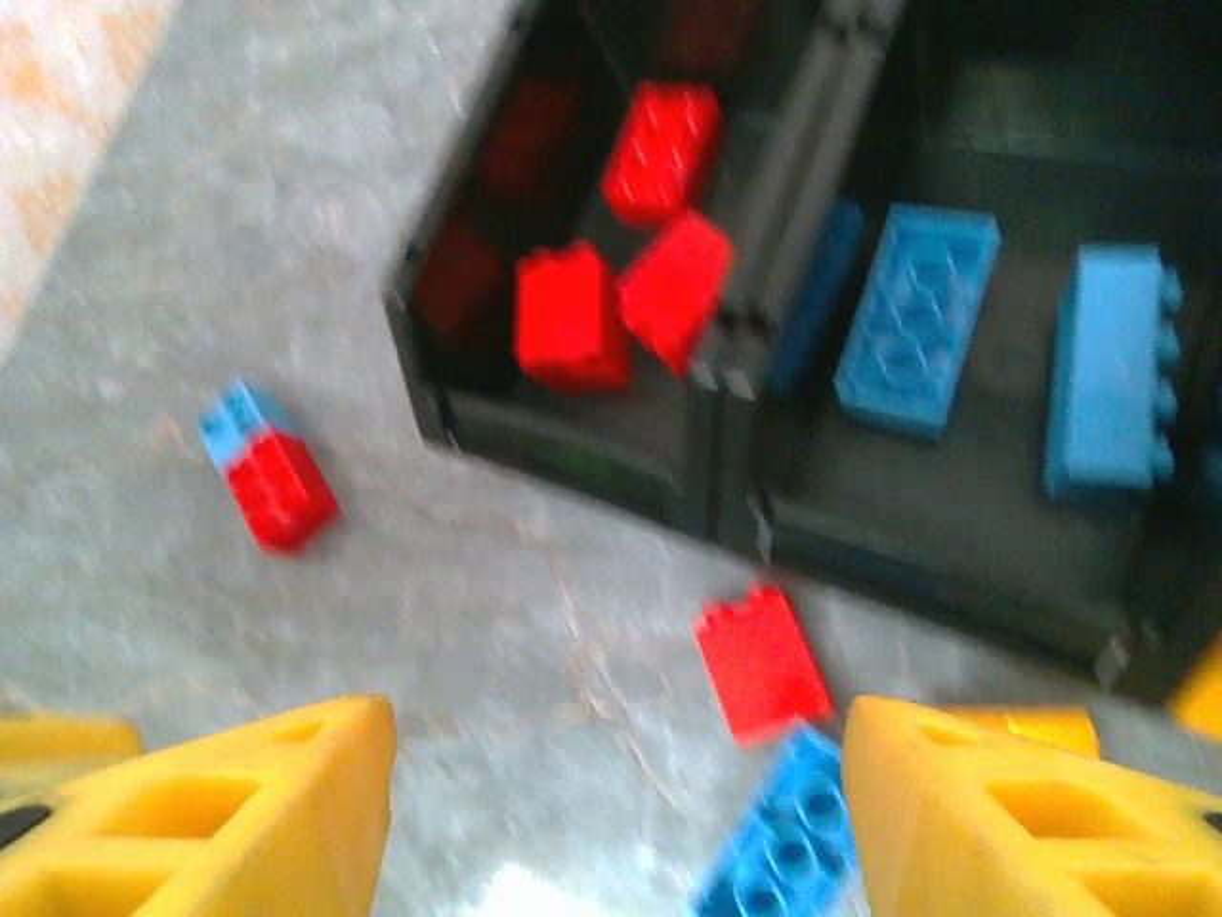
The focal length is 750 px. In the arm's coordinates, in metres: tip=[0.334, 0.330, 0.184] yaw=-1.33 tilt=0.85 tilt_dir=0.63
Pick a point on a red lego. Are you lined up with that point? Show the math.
Red lego: at (770, 686)
Going straight down, the gripper lands at: (813, 710)
Offset right in the picture ≈ -0.013 m
Offset up in the picture ≈ 0.007 m
Picture right, in the arm's axes = (cos(yaw), sin(yaw)) = (cos(-1.33), sin(-1.33)) = (0.238, -0.971)
Picture up, in the arm's axes = (-sin(yaw), cos(yaw)) = (0.971, 0.238)
Move = offset right × picture right + offset up × picture up = -0.013 × (0.238, -0.971) + 0.007 × (0.971, 0.238) = (0.004, 0.014) m
New position = tip + move = (0.334, 0.330) + (0.004, 0.014) = (0.338, 0.344) m
Distance to move = √(0.004² + 0.014²) = 0.015 m
Lined up (within 0.02 m)? 0.015 < 0.02, so yes
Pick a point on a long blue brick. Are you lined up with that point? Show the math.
Long blue brick: at (905, 352)
Going straight down, the gripper lands at: (813, 710)
Offset right in the picture ≈ 0.038 m
Offset up in the picture ≈ 0.105 m
Picture right, in the arm's axes = (cos(yaw), sin(yaw)) = (cos(-1.33), sin(-1.33)) = (0.238, -0.971)
Picture up, in the arm's axes = (-sin(yaw), cos(yaw)) = (0.971, 0.238)
Move = offset right × picture right + offset up × picture up = 0.038 × (0.238, -0.971) + 0.105 × (0.971, 0.238) = (0.111, -0.012) m
New position = tip + move = (0.334, 0.330) + (0.111, -0.012) = (0.445, 0.318) m
Distance to move = √(0.111² + (-0.012)²) = 0.112 m
Lined up (within 0.02 m)? 0.112 ≥ 0.02, so no
